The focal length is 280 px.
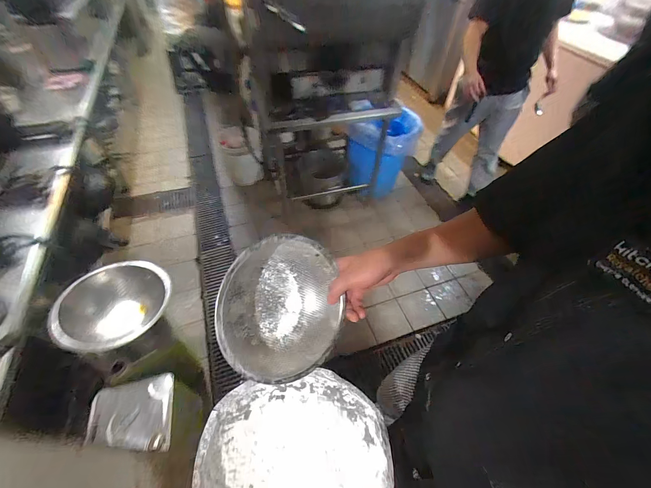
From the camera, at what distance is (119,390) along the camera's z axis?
3.000ft

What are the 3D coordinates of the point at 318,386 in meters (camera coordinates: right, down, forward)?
(-0.012, 0.249, 0.499)

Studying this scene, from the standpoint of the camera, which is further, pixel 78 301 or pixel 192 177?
pixel 192 177

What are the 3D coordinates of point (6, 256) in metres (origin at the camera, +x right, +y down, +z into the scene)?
(-1.072, 0.043, 0.955)

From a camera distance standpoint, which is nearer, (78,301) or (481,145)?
(78,301)

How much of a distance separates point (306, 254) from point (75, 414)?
111.0 centimetres

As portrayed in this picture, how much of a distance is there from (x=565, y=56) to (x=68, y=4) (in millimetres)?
3218

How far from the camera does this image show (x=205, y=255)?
68.20 inches

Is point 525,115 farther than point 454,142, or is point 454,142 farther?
point 454,142

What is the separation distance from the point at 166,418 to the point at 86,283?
520mm

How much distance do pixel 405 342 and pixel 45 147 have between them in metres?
2.02

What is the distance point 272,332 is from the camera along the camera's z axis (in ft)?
1.41

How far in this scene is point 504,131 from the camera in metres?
1.95

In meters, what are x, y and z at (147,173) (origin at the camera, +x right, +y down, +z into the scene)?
(-1.390, -0.551, 2.217)

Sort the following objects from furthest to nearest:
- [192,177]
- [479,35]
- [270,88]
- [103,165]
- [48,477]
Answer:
[192,177] → [103,165] → [479,35] → [270,88] → [48,477]

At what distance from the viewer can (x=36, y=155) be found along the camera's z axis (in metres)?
1.34

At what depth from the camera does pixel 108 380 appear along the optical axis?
1036mm

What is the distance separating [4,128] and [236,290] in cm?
161.3

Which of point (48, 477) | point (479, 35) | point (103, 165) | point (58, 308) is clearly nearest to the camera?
point (48, 477)

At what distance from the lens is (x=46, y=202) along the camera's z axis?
1137mm

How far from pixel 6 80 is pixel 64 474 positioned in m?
2.43

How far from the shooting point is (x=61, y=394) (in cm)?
93.9

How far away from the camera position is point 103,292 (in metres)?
0.98
